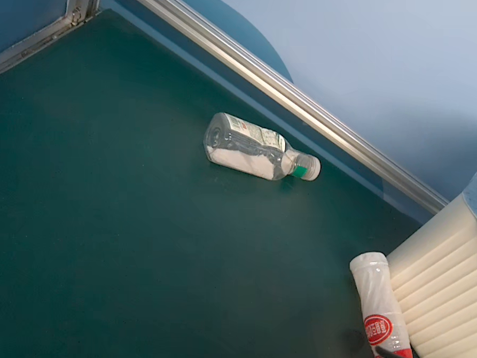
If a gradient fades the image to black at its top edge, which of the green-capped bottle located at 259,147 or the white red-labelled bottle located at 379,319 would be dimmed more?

the green-capped bottle

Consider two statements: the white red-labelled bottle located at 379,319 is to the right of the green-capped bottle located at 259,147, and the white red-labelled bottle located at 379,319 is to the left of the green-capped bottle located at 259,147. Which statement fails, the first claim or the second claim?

the second claim

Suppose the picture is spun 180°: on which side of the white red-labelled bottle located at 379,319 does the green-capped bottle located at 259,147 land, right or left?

right

